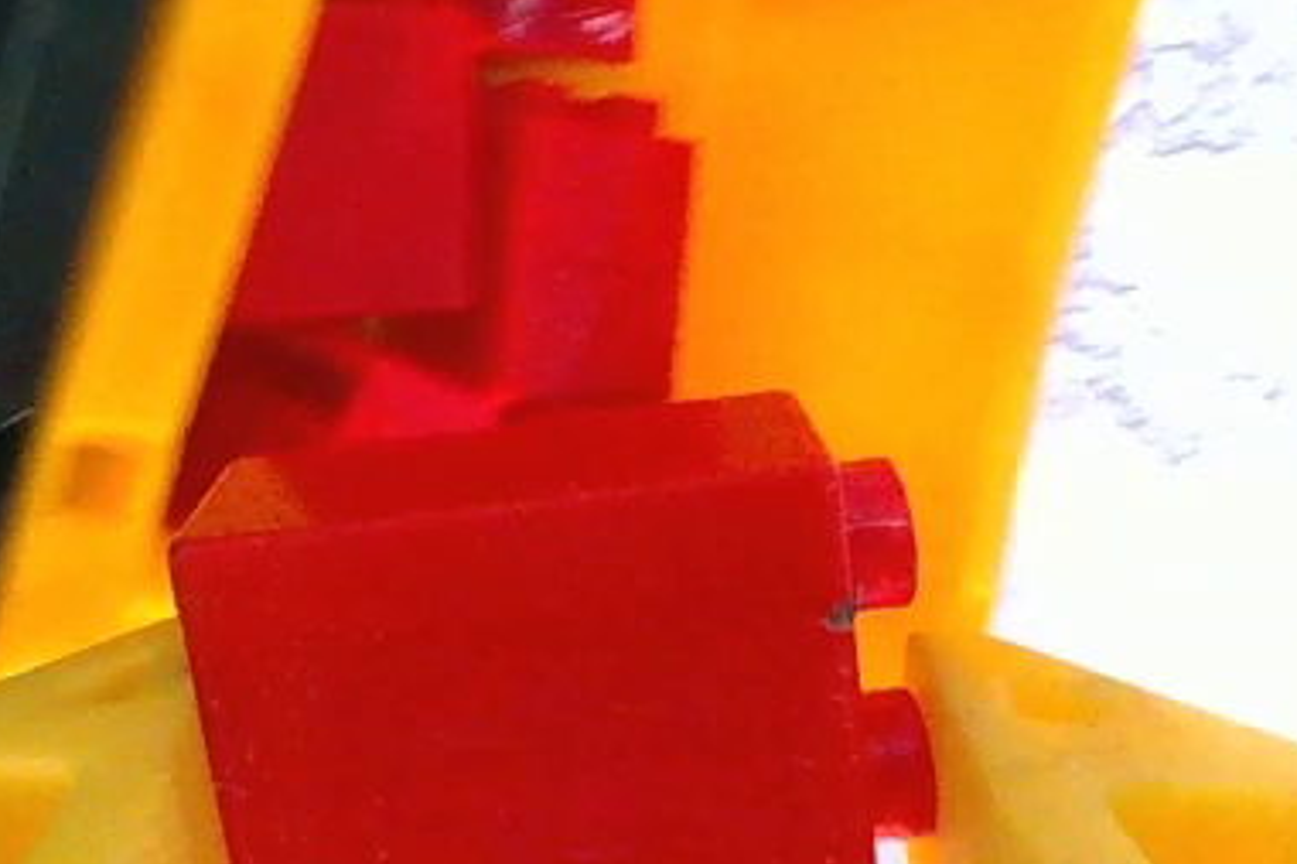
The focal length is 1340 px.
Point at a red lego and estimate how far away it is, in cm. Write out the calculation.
Position in the image: (537, 718)
Edge pixels: (207, 738), (854, 660)
Apparent size = √((854 − 207)² + (738 − 660)²) = 652 px
Real size ≈ 3.8 cm
Distance from the camera = focal length × real size / apparent size = 1340 × 3.8 / 652 = 7.8 cm
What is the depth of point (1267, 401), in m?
0.347
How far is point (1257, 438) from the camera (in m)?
0.346
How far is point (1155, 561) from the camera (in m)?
0.327
